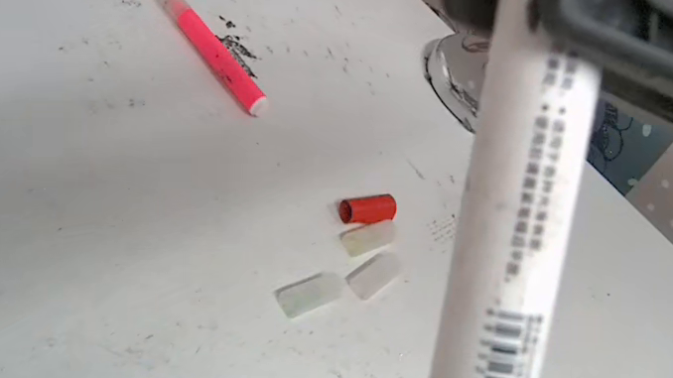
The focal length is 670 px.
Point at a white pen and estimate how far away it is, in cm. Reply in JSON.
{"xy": [511, 258], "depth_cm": 9.0}
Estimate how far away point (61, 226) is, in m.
0.344
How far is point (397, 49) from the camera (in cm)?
63.6
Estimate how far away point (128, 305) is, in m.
0.333
